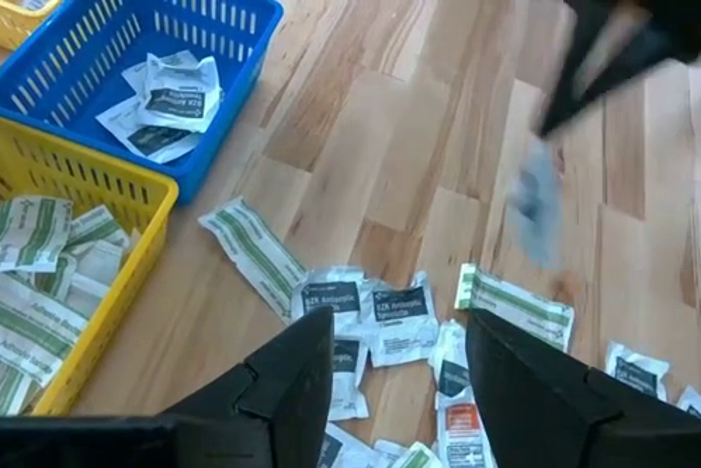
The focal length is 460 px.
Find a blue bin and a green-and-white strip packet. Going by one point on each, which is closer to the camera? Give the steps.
Blue bin: pixel (56, 83), depth ≈ 26.8 cm
Green-and-white strip packet: pixel (540, 315), depth ≈ 31.2 cm
Compare the depths: 26.8 < 31.2
Answer: blue bin
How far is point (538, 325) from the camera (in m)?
0.309
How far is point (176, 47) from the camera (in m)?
0.334
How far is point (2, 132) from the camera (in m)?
0.232
